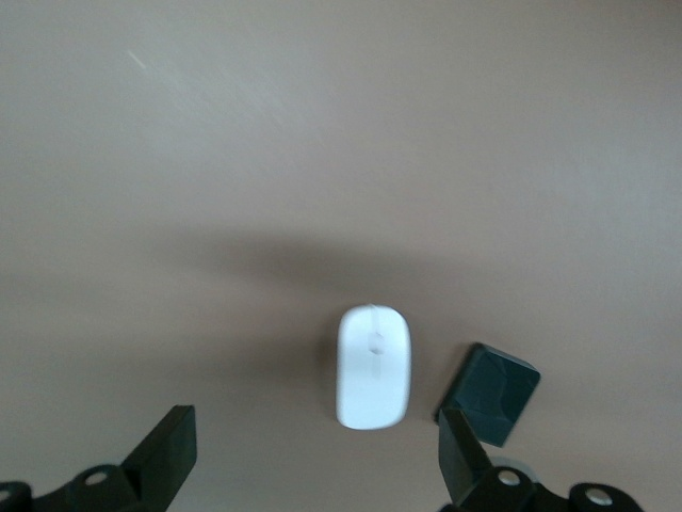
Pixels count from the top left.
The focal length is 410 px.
1. quick check: point (129,209) or the phone at pixel (487,393) closer to cam?
For point (129,209) versus the phone at pixel (487,393), closer to the camera is point (129,209).
